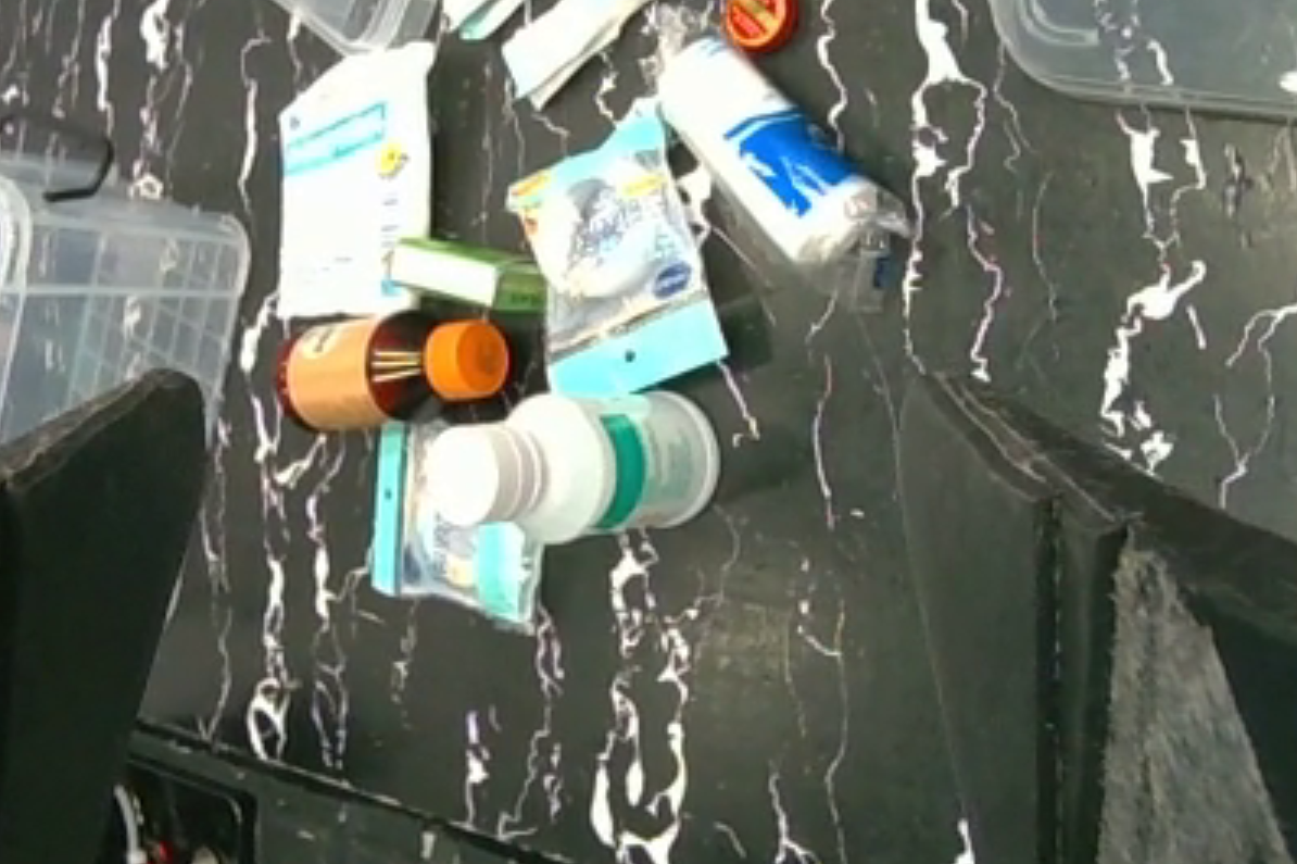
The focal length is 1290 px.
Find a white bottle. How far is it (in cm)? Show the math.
Pixel: (575, 464)
Edge pixels: (571, 398), (575, 535)
Apparent size = sqrt((575 - 571)**2 + (535 - 398)**2) = 137 px
Physical size ~ 4.1 cm
Depth = focal length * physical size / apparent size = 1290 * 4.1 / 137 = 38.6 cm
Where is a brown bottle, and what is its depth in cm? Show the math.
Pixel: (350, 373)
Edge pixels: (384, 316), (400, 419)
Apparent size = sqrt((400 - 384)**2 + (419 - 316)**2) = 104 px
Physical size ~ 3.9 cm
Depth = focal length * physical size / apparent size = 1290 * 3.9 / 104 = 48.4 cm
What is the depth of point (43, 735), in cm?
10.2
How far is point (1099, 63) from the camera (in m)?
0.360
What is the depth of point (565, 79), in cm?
48.6
